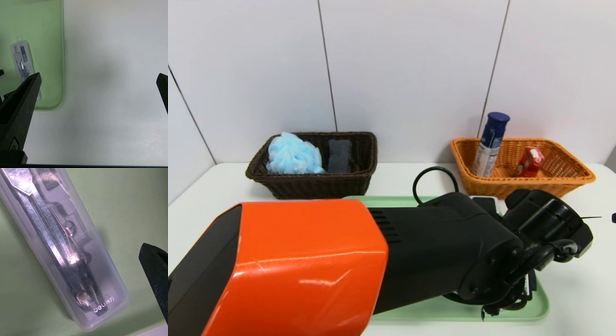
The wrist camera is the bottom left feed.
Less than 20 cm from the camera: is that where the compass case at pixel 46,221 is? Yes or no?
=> yes
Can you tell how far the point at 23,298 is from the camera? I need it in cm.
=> The point at 23,298 sits about 13.7 cm away.
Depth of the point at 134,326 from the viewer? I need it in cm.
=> That's 16.8 cm.
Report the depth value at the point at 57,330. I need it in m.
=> The depth is 0.148 m.
